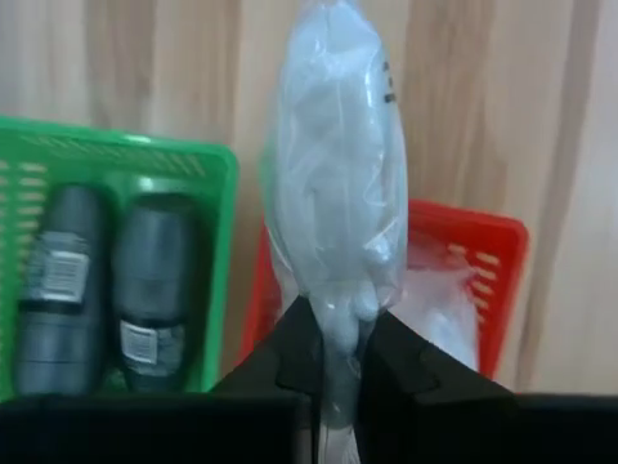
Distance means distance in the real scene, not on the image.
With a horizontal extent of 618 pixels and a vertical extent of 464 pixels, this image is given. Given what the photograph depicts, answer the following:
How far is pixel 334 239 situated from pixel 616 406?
2.30 inches

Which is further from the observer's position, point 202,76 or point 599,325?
point 599,325

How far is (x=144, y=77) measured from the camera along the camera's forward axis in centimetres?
21.1

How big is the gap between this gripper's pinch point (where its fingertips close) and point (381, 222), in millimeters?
32

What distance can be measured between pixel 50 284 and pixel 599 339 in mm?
303

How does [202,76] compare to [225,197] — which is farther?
[202,76]

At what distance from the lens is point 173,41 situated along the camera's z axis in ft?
0.692

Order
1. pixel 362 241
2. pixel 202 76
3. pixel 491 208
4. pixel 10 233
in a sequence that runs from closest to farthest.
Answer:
pixel 362 241
pixel 10 233
pixel 202 76
pixel 491 208

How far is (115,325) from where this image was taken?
0.205m

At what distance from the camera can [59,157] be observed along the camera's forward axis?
0.650ft

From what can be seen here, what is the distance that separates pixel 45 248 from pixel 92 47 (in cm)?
10.3

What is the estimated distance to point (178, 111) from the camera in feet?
0.705

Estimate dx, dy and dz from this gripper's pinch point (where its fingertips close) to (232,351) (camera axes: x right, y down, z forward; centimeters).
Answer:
(-5.0, 4.7, 12.2)

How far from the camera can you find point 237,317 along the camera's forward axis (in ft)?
0.755

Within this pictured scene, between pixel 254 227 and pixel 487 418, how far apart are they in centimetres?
19.2

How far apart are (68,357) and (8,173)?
89 mm

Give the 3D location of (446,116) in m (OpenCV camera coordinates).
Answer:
(0.074, -0.062, 0.228)

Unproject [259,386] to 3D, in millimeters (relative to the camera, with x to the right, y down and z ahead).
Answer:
(-7, 22, 58)

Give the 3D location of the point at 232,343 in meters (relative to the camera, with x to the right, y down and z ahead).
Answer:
(-0.043, 0.062, 0.231)

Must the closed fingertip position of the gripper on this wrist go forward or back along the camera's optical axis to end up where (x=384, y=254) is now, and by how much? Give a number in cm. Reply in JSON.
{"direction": "back", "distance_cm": 2.2}

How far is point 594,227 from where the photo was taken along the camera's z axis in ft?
0.797

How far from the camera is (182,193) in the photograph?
21.4cm

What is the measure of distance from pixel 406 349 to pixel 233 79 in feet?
0.603

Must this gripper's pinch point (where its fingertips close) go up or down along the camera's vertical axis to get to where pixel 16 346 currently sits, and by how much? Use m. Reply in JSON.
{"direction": "down", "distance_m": 0.035}

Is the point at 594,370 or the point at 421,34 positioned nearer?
the point at 421,34

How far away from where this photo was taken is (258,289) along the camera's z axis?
17.9 cm

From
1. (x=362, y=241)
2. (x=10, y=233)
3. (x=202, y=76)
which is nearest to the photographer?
(x=362, y=241)
